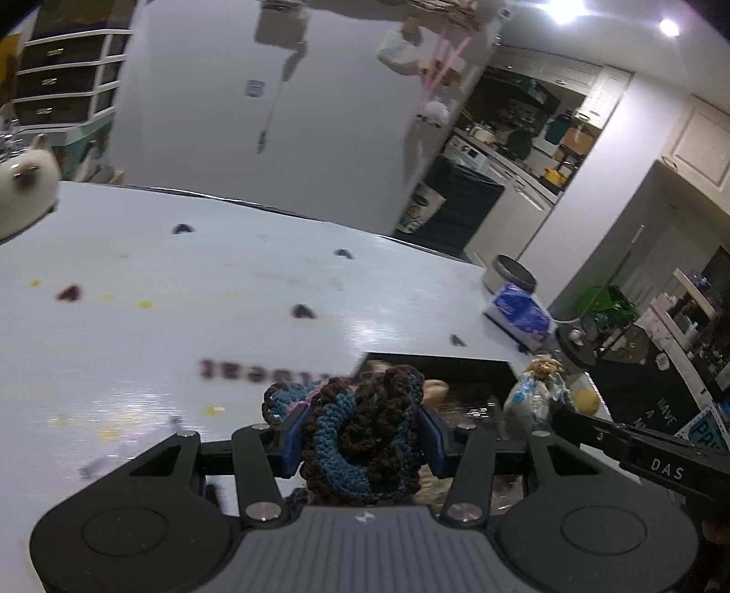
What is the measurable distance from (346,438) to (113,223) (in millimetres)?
490

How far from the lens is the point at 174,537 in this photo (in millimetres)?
47

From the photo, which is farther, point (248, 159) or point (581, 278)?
point (581, 278)

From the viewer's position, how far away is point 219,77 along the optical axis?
0.783 metres

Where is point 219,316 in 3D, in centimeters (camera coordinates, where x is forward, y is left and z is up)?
(36.2, 16.3, 1.9)

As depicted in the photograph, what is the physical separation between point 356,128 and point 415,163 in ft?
0.887

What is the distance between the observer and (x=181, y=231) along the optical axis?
434mm

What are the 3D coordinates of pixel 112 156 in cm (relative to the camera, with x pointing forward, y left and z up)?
(84.2, 90.0, 63.1)

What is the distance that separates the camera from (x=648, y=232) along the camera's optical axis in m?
1.459

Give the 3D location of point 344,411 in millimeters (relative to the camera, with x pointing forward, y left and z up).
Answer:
(134, 8, -31)

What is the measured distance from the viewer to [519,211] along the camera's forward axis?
2094 mm

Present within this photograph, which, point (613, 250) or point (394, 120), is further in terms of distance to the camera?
point (613, 250)

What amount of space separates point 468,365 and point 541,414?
0.181 meters

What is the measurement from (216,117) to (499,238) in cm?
202.0

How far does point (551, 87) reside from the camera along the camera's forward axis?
190.7 cm

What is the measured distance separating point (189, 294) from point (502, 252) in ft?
7.474

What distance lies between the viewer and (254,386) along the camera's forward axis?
32.1 centimetres

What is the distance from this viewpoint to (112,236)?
36.9cm

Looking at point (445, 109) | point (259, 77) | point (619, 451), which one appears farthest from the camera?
point (445, 109)

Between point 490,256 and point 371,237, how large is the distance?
1980mm

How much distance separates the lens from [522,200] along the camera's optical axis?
6.792ft

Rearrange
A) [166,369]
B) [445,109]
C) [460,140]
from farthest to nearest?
1. [460,140]
2. [445,109]
3. [166,369]

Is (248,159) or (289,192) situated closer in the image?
(248,159)
